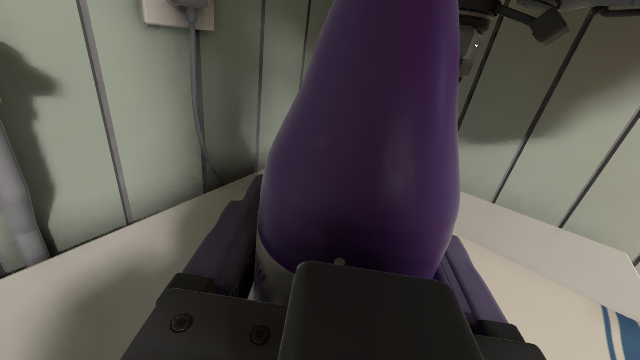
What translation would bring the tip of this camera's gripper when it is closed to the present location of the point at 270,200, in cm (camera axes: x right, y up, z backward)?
(-2.6, 1.0, 7.5)

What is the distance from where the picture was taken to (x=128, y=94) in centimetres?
30.1

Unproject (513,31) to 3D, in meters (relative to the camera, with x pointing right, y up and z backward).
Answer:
(0.317, 0.243, -0.455)

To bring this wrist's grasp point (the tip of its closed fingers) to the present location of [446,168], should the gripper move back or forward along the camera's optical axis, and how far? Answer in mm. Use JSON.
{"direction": "back", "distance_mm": 83}

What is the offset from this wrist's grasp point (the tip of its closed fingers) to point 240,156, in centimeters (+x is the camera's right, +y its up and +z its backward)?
(-14.8, 5.6, -32.3)

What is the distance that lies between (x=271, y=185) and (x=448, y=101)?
0.176ft

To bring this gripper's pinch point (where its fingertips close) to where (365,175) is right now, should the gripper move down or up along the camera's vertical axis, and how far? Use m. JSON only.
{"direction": "up", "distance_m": 0.017}

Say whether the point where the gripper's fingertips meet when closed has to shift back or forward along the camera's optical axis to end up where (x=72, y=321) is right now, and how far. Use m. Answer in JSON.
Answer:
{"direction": "forward", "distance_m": 0.062}

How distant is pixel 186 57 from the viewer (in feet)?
1.109

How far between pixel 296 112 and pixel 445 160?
1.70 inches

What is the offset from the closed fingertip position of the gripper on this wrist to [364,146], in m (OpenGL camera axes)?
(0.000, 0.024, 0.088)

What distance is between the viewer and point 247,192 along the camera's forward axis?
13.2 centimetres

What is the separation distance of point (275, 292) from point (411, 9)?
0.292 ft

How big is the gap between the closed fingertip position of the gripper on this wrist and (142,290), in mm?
213

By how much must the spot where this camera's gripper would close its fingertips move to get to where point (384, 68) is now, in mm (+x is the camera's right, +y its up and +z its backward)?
(5, 43, 88)

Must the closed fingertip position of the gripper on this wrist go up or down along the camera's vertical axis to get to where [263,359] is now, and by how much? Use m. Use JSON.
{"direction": "down", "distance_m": 0.022}

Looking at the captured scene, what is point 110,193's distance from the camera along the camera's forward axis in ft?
1.062

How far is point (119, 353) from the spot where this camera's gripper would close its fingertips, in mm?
199

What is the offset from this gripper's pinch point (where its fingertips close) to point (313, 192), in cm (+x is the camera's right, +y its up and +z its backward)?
(-1.3, 1.2, 8.5)

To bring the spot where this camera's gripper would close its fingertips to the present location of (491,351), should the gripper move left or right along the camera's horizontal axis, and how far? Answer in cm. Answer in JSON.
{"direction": "right", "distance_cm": 3.0}
